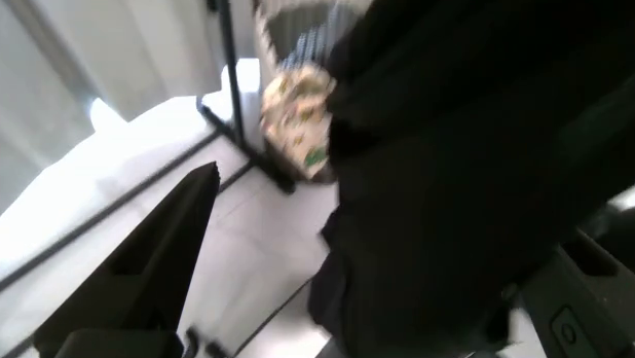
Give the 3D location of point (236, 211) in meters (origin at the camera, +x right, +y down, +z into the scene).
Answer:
(-0.216, 0.087, 0.900)

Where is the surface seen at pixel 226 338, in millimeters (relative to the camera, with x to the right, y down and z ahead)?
(-204, 359, 747)

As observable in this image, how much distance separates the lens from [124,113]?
941 mm

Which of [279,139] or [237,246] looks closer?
[279,139]

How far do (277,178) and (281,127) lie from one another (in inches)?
17.12

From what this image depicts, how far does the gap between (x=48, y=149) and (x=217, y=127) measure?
41.6 cm

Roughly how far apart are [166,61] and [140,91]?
113 mm

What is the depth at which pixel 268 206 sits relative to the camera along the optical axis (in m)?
0.922

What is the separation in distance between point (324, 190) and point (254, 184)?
19.9cm

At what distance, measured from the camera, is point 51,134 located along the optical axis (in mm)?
816

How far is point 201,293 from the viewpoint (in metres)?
0.788

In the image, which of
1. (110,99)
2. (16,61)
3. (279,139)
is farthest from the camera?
(110,99)

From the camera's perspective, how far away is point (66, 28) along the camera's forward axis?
2.299ft

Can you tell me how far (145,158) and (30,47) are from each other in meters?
0.341

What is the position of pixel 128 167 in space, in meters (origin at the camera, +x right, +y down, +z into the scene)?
(-0.510, -0.032, 0.907)

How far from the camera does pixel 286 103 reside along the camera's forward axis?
487mm

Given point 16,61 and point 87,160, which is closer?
point 16,61

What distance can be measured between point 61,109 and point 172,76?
282 millimetres

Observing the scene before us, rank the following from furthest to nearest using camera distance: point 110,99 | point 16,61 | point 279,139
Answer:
point 110,99
point 16,61
point 279,139

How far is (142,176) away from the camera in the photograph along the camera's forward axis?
2.956ft

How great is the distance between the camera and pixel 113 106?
0.902 m

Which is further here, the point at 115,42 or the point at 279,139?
the point at 115,42

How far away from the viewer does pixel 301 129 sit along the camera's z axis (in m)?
0.526
